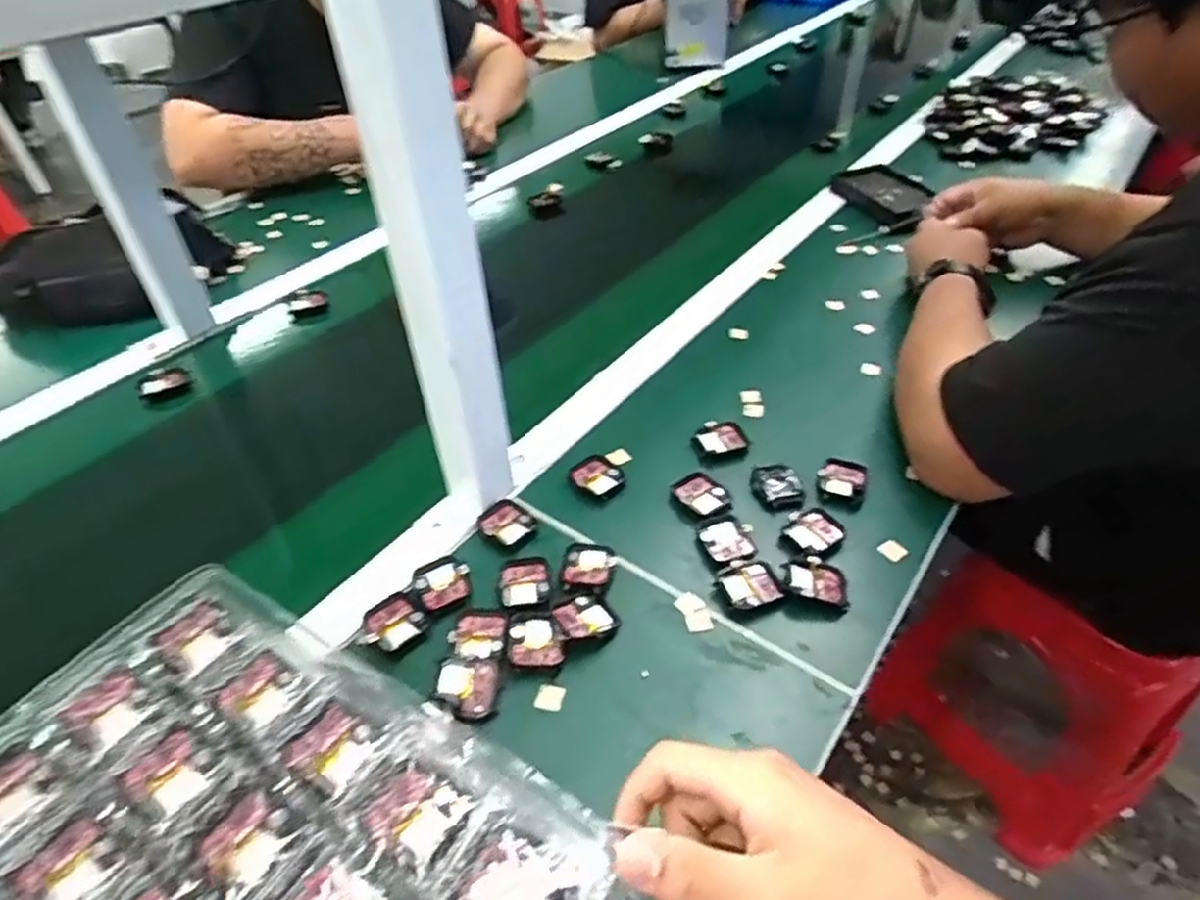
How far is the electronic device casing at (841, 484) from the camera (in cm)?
60.2
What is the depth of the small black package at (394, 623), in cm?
50.1
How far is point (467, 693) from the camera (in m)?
0.456
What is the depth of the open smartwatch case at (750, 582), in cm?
52.1
